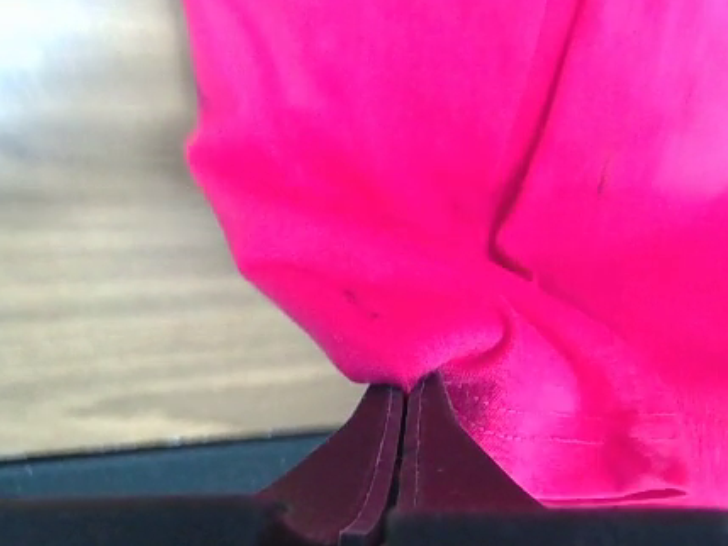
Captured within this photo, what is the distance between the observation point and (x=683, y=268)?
217 mm

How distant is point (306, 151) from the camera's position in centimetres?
18.2

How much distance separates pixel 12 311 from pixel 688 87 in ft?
0.700

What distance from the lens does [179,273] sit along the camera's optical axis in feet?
0.680

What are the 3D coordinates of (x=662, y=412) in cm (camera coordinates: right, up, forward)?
(9.0, -4.2, 19.0)

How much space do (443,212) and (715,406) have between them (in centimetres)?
10.4

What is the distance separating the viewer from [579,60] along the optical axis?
0.616 feet

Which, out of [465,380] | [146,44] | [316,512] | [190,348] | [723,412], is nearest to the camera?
[316,512]

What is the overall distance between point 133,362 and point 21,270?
0.043m

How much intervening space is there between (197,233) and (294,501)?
0.444 feet

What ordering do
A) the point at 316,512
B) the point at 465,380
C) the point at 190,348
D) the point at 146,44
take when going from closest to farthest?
1. the point at 316,512
2. the point at 465,380
3. the point at 146,44
4. the point at 190,348

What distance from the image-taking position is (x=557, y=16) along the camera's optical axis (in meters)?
0.183

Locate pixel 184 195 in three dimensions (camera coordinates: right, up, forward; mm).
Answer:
(-50, 21, 194)

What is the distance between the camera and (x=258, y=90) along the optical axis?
0.172 metres

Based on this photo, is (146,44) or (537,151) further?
(537,151)

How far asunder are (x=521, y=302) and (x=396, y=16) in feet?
0.285

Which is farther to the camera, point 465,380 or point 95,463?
point 95,463

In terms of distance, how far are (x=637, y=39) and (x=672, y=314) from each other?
3.47 inches

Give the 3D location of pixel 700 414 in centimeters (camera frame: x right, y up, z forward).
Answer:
(10.4, -4.4, 19.4)

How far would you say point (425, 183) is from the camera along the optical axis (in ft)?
0.643

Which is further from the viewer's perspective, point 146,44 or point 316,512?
point 146,44

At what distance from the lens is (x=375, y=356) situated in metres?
0.141

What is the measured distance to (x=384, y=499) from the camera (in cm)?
7.8
